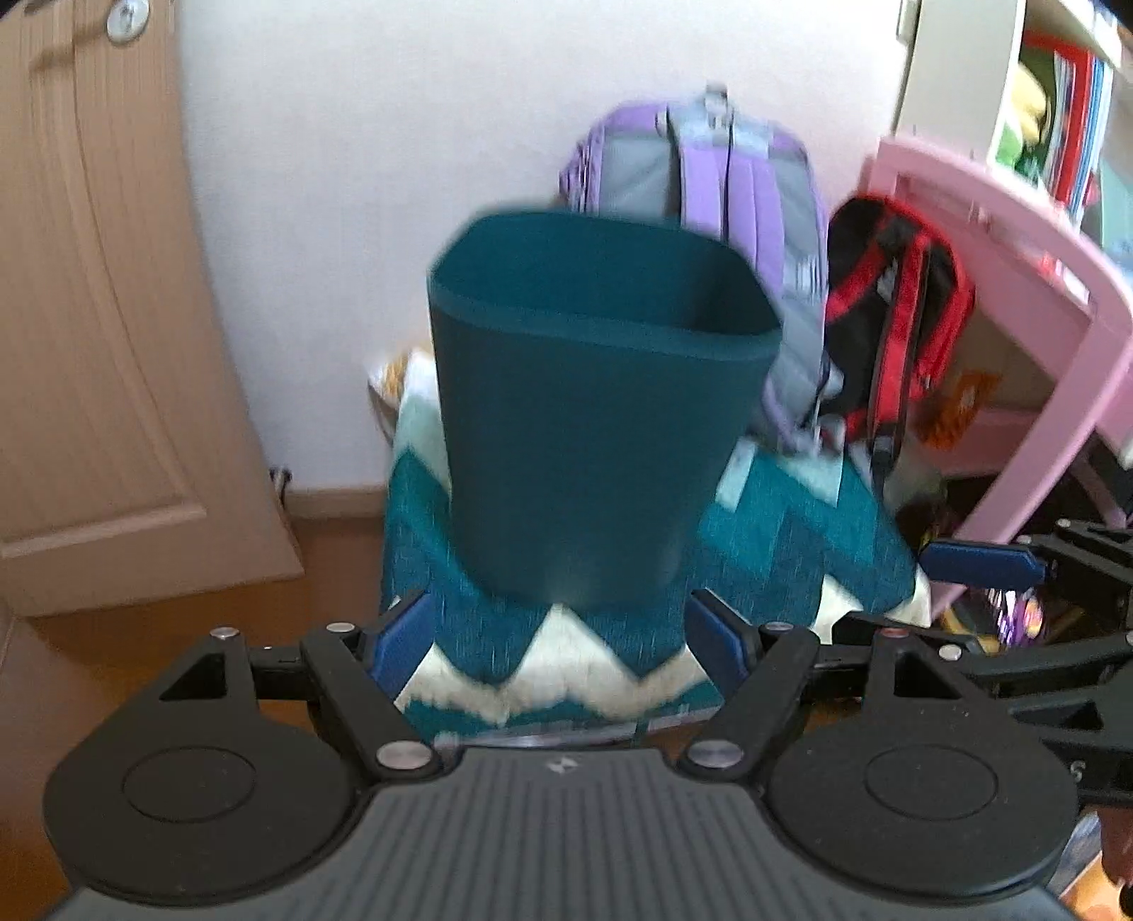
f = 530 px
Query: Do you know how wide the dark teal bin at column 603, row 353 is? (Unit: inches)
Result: 7.8
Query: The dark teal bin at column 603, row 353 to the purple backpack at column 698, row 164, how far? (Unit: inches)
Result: 15.3
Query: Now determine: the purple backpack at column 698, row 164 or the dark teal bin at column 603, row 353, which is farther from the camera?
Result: purple backpack
